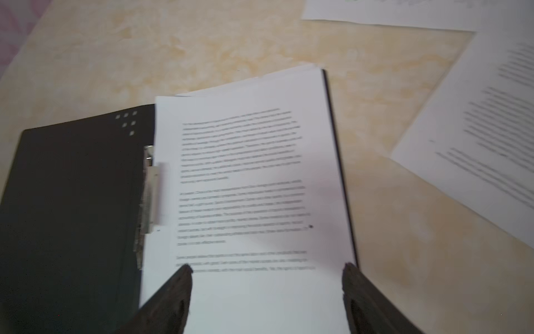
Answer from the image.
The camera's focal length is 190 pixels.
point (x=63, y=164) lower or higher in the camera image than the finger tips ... Higher.
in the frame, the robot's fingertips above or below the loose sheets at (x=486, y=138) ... Below.
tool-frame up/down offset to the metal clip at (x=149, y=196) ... Down 4.3 centimeters.
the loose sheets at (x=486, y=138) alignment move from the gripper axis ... Right 20.6 centimeters, up 3.3 centimeters.
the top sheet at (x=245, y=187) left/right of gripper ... Left.
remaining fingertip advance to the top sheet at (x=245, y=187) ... 11.3 centimeters.
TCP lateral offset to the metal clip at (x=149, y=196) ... Left 13.6 centimeters.
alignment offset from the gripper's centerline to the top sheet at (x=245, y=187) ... Left 2.0 centimeters, down 2.4 centimeters.
